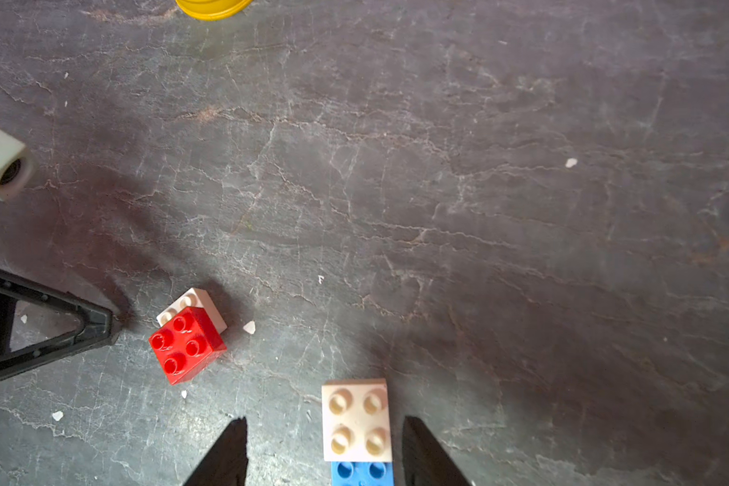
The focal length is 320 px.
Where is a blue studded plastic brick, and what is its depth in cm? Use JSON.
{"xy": [361, 480], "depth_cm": 16.1}
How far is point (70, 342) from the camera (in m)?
0.165
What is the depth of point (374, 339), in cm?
21.1
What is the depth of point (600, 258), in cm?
19.8
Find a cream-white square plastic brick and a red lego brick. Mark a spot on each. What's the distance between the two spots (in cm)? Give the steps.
Cream-white square plastic brick: pixel (355, 399), depth ≈ 15.1 cm
Red lego brick: pixel (186, 344), depth ≈ 18.8 cm
Offset across the image ≈ 9.7 cm
Depth offset = 18.8 − 15.1 = 3.7 cm
Straight-line distance = √(offset across the image² + depth offset²) = √(9.7² + 3.7²) = 10.4 cm
